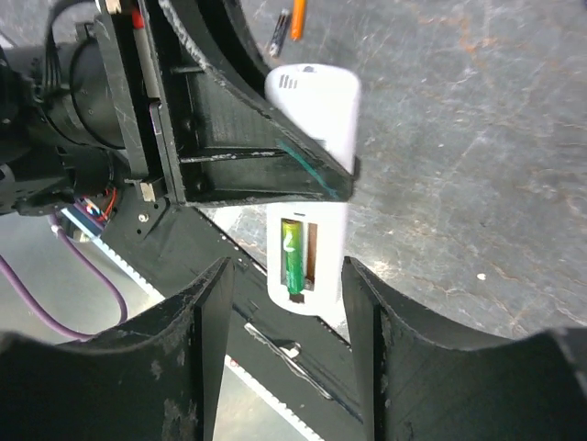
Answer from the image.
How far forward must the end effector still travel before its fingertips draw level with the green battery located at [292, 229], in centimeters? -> Approximately 3.8 cm.
